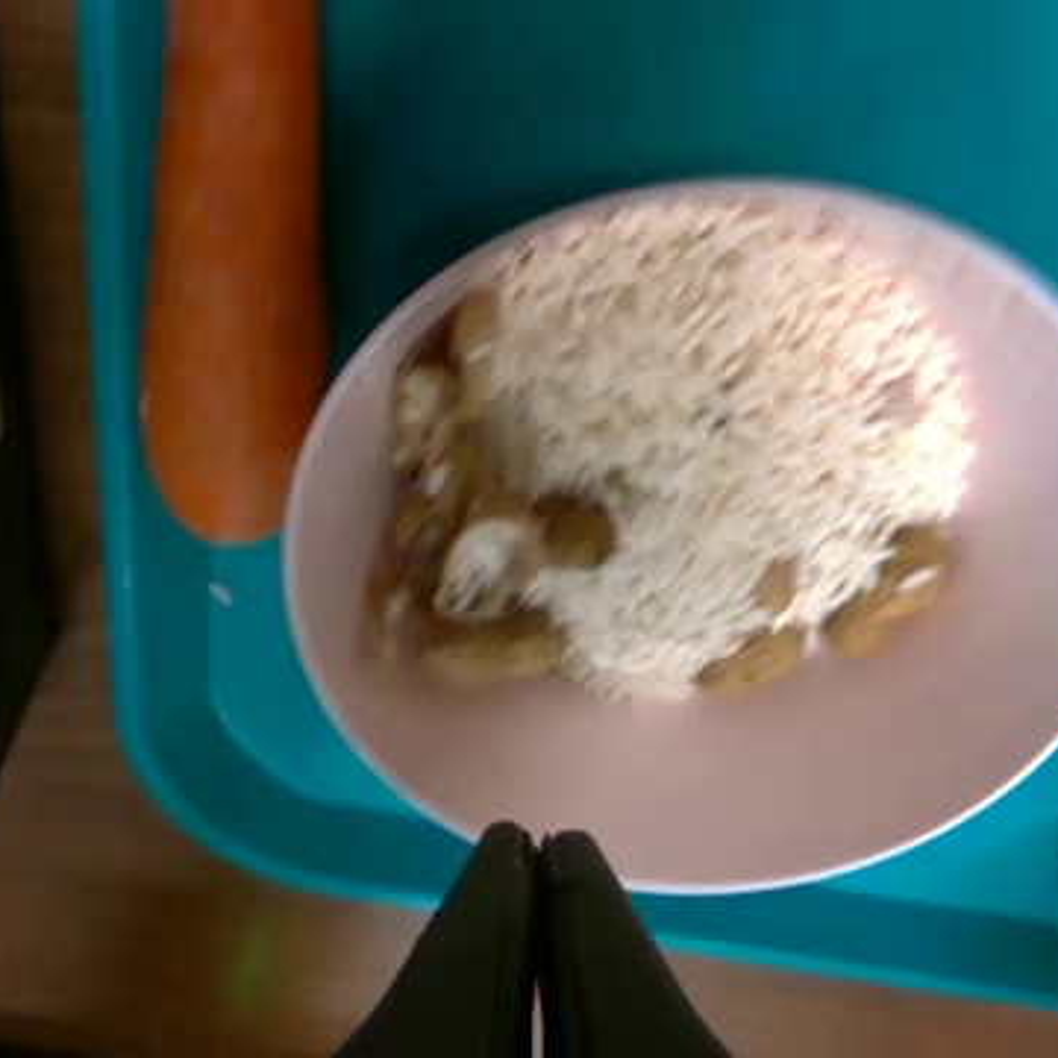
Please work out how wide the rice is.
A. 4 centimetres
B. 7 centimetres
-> B.
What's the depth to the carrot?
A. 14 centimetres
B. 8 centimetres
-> A.
